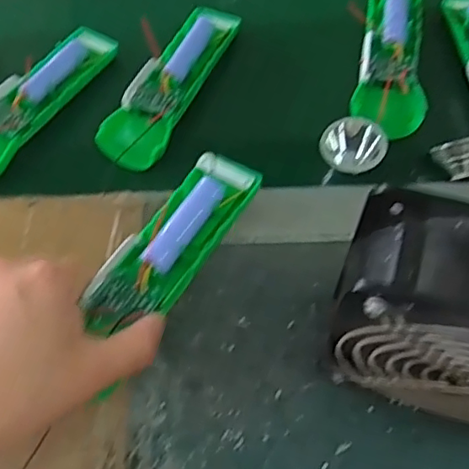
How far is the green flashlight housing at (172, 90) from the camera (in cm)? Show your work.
Opposite edges: (225, 13), (115, 164)
Real size: about 14.7 cm
Size in the image = sqrt((225 - 115)^2 + (164 - 13)^2) = 187 px
Focal length: about 590 px
Depth = focal length * real size / size in the image = 590 * 14.7 / 187 = 46.4 cm
